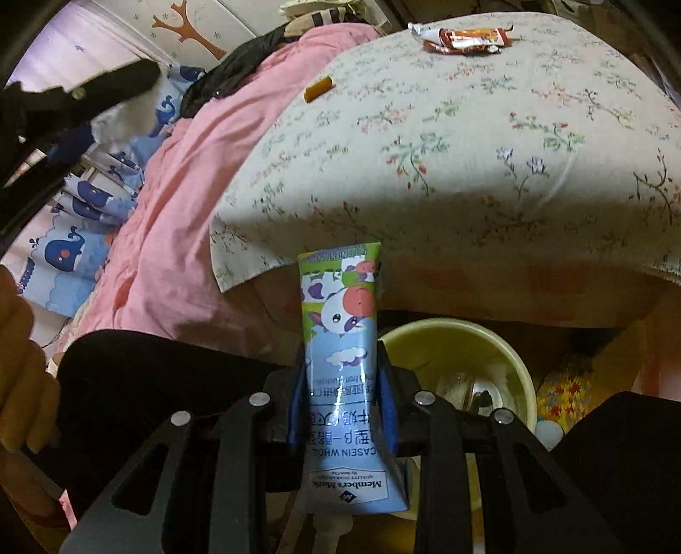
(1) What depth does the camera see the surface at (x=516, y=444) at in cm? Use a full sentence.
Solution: The surface at (x=516, y=444) is at a depth of 5.2cm.
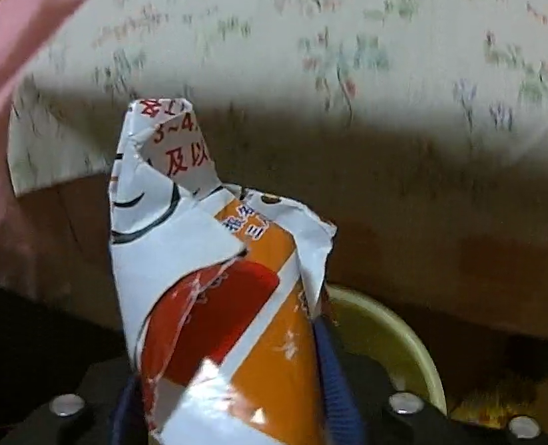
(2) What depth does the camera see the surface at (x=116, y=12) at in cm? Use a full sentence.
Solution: The surface at (x=116, y=12) is at a depth of 25.7cm.
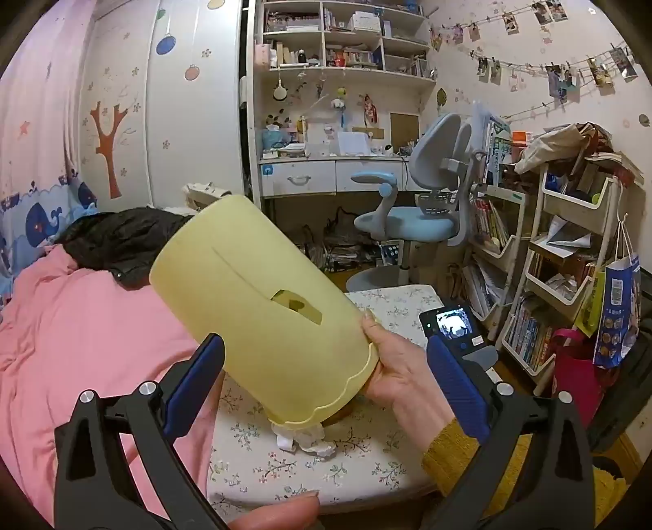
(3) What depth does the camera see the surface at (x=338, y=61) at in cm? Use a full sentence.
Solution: The surface at (x=338, y=61) is at a depth of 130.3cm.
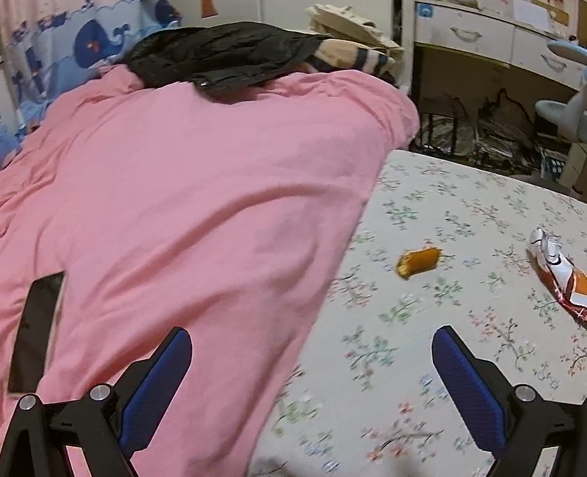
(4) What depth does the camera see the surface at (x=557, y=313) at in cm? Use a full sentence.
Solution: The surface at (x=557, y=313) is at a depth of 22.5cm.
